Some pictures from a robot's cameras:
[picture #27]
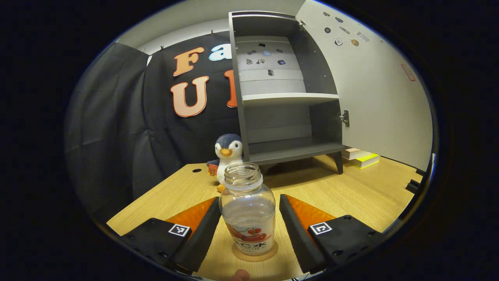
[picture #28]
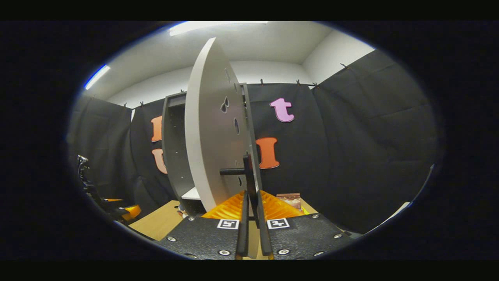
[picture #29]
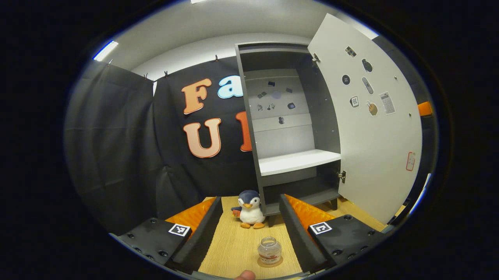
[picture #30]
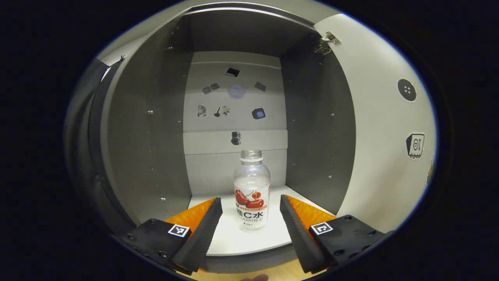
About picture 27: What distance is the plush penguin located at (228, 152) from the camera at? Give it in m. 0.405 metres
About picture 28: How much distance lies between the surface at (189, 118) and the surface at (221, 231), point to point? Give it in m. 0.118 metres
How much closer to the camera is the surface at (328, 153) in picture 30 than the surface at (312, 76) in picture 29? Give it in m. 0.270 metres
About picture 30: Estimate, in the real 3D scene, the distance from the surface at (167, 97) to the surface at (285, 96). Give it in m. 0.391 metres
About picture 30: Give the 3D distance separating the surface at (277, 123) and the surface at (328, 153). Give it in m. 0.227 metres
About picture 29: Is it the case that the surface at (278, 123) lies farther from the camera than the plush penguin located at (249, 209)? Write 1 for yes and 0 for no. 1
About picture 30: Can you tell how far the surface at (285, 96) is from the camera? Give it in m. 0.438 metres
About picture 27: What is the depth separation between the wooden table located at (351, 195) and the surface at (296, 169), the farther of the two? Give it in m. 0.294 metres
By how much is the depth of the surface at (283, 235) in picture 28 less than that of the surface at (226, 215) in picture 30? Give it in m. 0.220 metres
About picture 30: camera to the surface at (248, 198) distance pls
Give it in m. 0.182 metres
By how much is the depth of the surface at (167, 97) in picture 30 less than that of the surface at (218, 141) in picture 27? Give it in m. 0.209 metres
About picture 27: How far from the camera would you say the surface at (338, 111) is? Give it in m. 0.372 metres
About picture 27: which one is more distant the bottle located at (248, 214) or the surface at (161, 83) the surface at (161, 83)
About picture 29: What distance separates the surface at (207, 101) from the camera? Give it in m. 0.912 metres
